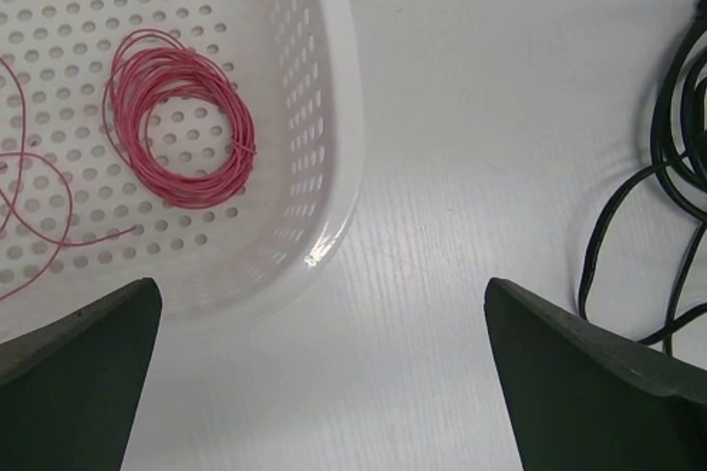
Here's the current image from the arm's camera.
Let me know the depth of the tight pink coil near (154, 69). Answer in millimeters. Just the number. 278
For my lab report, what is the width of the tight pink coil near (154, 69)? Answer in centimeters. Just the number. 6.4
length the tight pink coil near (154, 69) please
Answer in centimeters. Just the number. 9.3
